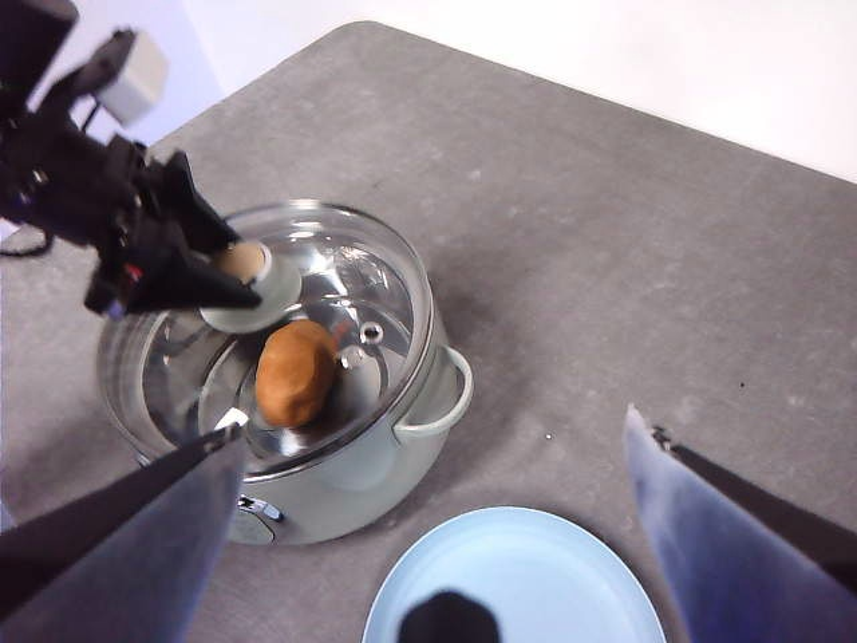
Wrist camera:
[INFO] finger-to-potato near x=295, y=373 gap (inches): 13.5
